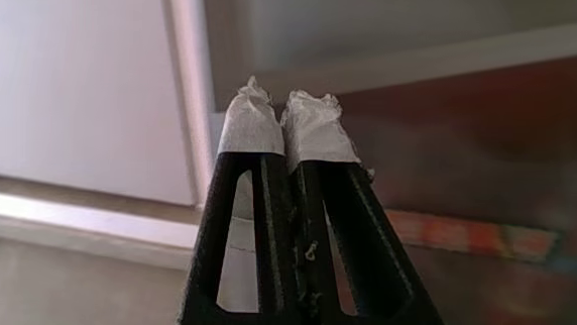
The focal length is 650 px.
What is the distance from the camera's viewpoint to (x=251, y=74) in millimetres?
490

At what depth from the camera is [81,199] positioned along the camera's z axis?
1418mm

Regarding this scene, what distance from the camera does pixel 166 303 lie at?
144.0 centimetres

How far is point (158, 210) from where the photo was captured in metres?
1.399
